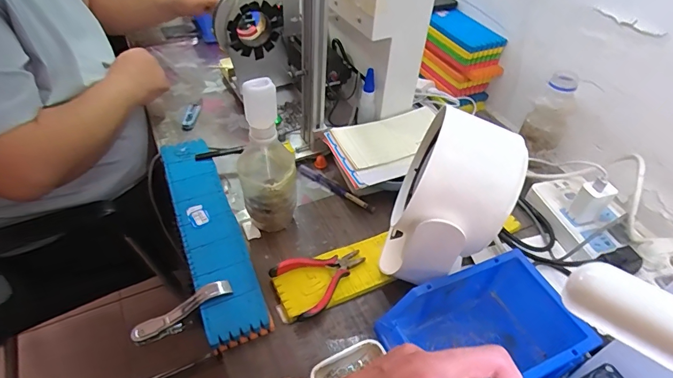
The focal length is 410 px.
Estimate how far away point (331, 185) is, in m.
0.640
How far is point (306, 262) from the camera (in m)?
0.504
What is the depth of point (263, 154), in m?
0.481
